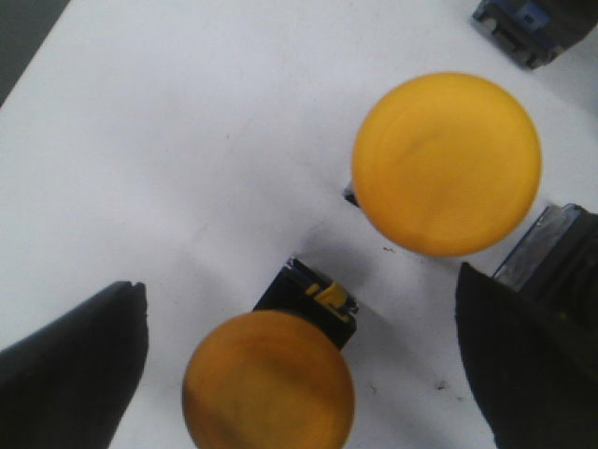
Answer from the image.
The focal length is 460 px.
Q: What's the distance between the spot at <357, 373> and the spot at <121, 330>?
A: 5.9 centimeters
B: 10.3 centimeters
A: B
Q: What's the distance between the spot at <298, 361> and the spot at <85, 48>?
A: 8.7 centimeters
B: 2.9 centimeters
C: 5.0 centimeters
D: 15.1 centimeters
A: D
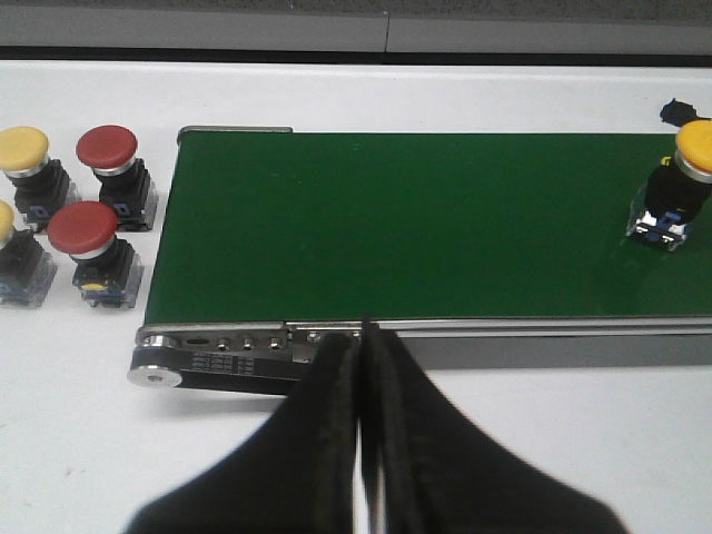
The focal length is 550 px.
Q: What's the distance between the spot at <95, 319> and the spot at <175, 219>?
A: 34.6 centimeters
B: 64.7 centimeters
C: 9.9 centimeters
D: 18.5 centimeters
A: C
Q: What's the distance between the spot at <286, 148> and the spot at <79, 198>?
A: 17.8 centimeters
B: 8.1 centimeters
A: A
